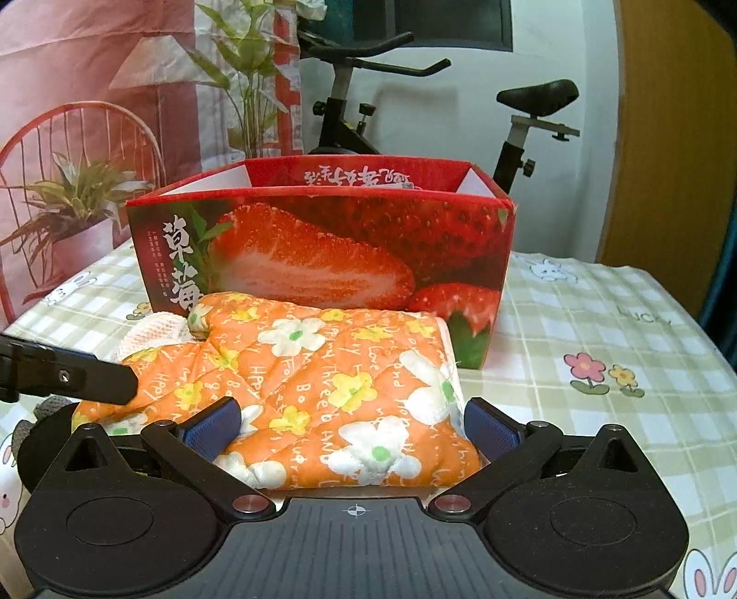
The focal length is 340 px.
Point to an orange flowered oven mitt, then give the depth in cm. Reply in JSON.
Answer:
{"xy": [322, 382], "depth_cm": 15.8}

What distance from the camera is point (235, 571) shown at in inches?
1.51

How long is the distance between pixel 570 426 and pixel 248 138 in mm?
916

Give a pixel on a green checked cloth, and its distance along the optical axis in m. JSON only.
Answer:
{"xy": [599, 332], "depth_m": 0.279}

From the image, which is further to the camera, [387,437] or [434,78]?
[434,78]

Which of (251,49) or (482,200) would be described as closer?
(482,200)

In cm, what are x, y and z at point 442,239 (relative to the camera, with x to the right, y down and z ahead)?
(5.4, -5.0, 20.0)

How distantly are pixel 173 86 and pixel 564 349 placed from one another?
829 mm

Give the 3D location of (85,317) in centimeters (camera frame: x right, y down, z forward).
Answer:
(-32.5, -0.6, 32.5)

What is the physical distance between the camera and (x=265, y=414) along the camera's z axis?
148mm

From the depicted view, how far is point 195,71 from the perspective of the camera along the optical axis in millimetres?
563

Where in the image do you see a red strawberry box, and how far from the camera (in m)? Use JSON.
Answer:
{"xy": [322, 249], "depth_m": 0.221}

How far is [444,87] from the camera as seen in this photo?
1009mm

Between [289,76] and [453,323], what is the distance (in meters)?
0.968

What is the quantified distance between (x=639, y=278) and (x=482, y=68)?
0.976 metres

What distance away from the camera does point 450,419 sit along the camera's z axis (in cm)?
14.8

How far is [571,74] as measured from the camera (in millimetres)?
759

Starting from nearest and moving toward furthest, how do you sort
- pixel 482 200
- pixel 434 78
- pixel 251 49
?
pixel 482 200, pixel 251 49, pixel 434 78

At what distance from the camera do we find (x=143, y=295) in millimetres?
363

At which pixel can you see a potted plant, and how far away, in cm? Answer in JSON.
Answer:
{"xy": [74, 216], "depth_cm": 45.5}

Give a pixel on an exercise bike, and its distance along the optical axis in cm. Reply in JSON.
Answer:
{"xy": [538, 99], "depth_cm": 64.7}

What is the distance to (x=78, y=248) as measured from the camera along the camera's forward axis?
480 mm
